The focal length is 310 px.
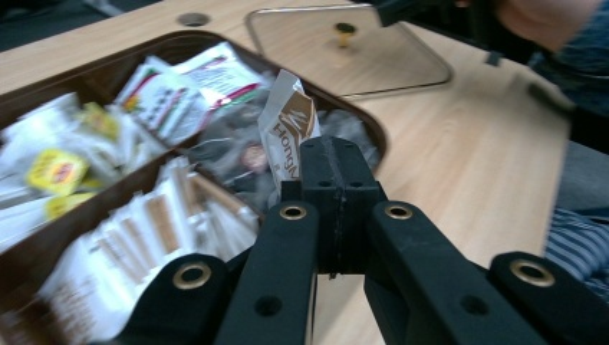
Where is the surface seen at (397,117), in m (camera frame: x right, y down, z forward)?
(0.107, -0.065, 0.361)

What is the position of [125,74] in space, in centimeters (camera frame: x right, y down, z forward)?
(-17.0, -9.4, 29.4)

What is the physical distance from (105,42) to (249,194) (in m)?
0.360

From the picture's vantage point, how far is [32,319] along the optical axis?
0.562 ft

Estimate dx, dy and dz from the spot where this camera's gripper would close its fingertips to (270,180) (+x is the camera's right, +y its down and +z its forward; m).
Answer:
(-0.033, 0.003, 0.105)

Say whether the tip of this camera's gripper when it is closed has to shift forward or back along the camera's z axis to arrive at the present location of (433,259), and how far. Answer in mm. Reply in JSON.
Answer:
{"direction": "back", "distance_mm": 51}

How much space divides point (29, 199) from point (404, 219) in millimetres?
246

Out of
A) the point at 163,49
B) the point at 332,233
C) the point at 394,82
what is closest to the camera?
the point at 332,233

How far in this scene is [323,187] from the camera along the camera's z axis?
0.084m

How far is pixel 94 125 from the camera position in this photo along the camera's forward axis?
244 millimetres

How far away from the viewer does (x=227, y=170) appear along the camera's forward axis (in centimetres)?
21.6

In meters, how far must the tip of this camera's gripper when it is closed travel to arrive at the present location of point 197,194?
0.122

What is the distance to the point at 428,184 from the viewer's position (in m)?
0.300

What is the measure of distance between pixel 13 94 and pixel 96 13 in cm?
203.8

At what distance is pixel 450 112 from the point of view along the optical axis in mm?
377

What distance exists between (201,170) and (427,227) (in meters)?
0.176

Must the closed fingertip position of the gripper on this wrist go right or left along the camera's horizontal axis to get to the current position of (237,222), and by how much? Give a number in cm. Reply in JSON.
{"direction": "left", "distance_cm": 5.1}

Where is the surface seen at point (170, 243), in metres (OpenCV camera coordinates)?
(-0.081, 0.043, 0.188)

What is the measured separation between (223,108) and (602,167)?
72.64 inches

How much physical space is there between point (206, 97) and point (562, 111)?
0.439 m

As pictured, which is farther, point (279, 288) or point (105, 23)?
point (105, 23)

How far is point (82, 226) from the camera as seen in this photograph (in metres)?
0.199

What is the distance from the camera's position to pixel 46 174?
8.43 inches

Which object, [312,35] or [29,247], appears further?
[312,35]

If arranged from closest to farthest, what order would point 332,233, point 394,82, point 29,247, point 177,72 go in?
point 332,233 < point 29,247 < point 177,72 < point 394,82

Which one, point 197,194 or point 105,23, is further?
point 105,23

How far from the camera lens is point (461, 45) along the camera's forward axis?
1.623ft
